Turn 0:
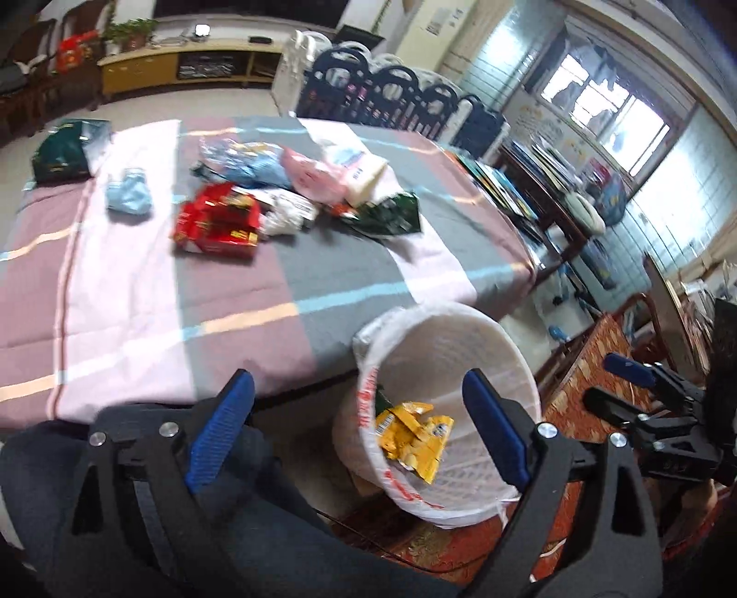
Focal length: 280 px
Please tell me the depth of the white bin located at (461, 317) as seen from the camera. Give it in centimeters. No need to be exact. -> 36 centimetres
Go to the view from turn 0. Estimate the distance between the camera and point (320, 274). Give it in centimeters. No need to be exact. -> 33 centimetres
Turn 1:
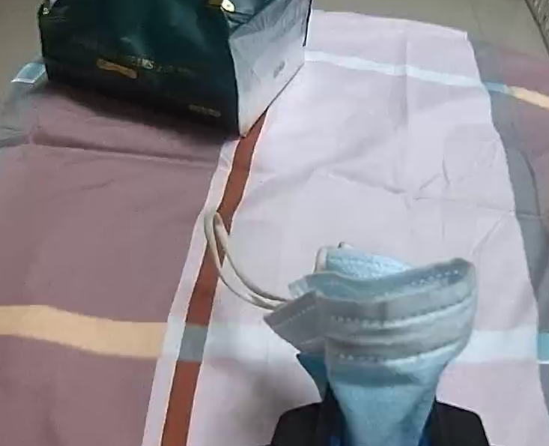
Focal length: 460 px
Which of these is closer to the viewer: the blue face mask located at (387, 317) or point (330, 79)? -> the blue face mask located at (387, 317)
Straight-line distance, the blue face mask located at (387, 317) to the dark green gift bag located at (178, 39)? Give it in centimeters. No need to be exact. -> 19 centimetres
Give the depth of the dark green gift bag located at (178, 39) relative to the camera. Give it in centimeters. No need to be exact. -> 22 centimetres
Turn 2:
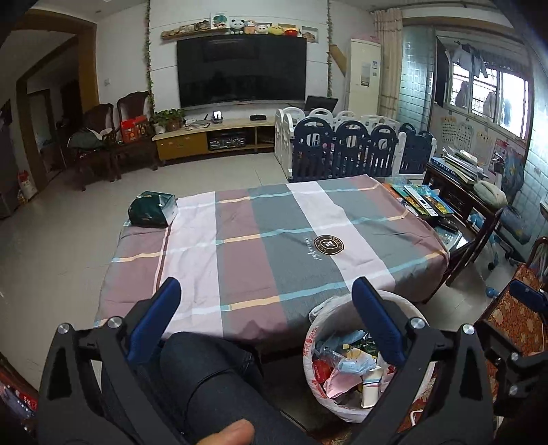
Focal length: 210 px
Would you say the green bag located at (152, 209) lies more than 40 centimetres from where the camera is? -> yes
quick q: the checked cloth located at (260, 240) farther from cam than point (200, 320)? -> yes
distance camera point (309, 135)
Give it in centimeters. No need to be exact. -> 164 centimetres
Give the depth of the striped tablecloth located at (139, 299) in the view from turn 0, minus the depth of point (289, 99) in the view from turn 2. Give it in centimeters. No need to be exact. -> -230 centimetres
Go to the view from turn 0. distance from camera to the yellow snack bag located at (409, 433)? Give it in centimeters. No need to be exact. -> 39 centimetres
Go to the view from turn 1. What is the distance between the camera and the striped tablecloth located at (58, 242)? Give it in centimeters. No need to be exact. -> 20 centimetres
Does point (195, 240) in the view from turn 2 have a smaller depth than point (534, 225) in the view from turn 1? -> no
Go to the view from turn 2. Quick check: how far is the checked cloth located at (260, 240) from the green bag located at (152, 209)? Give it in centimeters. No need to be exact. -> 35 centimetres
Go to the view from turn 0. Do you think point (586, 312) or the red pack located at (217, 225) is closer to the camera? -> the red pack located at (217, 225)
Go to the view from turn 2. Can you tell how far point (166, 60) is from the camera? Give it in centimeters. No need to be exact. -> 188 centimetres
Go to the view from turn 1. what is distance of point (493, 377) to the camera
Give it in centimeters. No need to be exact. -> 17 centimetres
